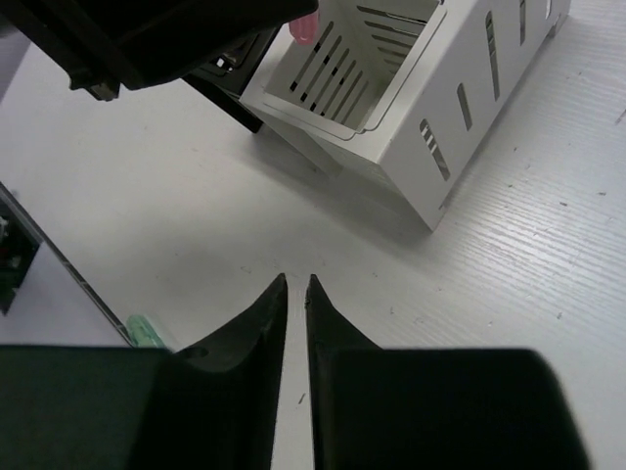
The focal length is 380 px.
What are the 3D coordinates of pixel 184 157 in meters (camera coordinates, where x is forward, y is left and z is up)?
(0.439, 0.148, 0.096)

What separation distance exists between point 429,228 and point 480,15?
5.58 inches

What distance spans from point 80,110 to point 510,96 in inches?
23.04

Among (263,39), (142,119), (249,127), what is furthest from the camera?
(142,119)

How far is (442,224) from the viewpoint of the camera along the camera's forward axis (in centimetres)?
28.7

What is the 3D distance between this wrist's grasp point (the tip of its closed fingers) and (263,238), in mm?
217

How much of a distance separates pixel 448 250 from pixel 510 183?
0.064 m

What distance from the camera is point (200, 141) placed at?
1.421 ft

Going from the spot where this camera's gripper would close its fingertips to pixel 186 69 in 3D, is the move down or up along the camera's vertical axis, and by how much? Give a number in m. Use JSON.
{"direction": "up", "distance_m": 0.090}

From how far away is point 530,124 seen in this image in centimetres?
27.3

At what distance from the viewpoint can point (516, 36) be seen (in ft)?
0.743

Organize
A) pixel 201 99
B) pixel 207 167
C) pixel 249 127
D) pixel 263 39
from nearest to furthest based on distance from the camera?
pixel 263 39 < pixel 249 127 < pixel 207 167 < pixel 201 99

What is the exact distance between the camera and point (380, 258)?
304mm

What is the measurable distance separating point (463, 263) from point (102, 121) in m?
0.519

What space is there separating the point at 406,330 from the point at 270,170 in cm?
19.7

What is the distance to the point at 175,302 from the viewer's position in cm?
39.6

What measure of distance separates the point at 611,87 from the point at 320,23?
0.656 feet

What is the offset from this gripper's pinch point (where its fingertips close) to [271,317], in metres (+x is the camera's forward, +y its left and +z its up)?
(-0.046, 0.005, -0.004)

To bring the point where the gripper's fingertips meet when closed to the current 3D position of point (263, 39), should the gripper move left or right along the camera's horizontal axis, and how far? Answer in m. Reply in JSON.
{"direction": "left", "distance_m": 0.024}

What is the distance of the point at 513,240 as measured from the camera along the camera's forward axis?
26.3 cm

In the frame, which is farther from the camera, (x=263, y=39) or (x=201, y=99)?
(x=201, y=99)

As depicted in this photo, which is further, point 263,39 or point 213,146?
point 213,146

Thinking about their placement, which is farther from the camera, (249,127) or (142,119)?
(142,119)

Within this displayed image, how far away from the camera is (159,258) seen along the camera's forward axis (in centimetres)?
42.1

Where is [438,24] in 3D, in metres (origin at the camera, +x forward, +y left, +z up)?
(0.180, -0.059, 0.102)

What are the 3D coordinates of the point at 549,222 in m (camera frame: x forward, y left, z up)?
(0.255, -0.158, 0.012)

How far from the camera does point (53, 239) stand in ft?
1.742
